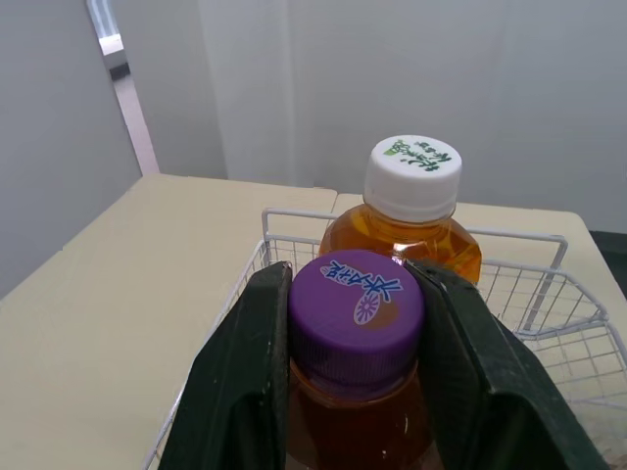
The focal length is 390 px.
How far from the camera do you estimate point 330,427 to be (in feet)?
0.290

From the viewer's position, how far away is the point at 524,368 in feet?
0.197

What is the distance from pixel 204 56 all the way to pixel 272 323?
2.481 feet

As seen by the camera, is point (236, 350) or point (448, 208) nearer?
point (236, 350)

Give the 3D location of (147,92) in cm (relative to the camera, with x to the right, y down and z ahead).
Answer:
(-34.0, -29.6, 77.2)

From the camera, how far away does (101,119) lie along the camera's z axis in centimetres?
78.9

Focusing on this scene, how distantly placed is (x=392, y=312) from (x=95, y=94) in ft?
2.906

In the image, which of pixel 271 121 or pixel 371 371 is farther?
pixel 271 121

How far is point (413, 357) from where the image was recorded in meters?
0.080

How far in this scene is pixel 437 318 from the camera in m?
0.073

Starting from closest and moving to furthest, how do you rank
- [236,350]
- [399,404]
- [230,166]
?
[236,350] → [399,404] → [230,166]

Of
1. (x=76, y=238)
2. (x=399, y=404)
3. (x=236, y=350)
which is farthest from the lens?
(x=76, y=238)

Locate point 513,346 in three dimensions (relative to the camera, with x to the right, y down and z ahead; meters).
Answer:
(0.033, 0.018, 0.063)

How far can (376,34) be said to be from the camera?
836mm

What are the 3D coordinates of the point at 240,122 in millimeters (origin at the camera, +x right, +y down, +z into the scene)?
(-163, -252, 838)

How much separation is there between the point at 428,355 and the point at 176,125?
2.712 ft

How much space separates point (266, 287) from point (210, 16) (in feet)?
2.492

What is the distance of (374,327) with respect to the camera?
0.244ft

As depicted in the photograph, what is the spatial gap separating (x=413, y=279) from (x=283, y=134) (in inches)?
38.29

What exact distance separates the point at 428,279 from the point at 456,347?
1.8 centimetres

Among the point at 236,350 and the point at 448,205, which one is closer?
the point at 236,350

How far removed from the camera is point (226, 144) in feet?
2.662

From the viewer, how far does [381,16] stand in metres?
0.816
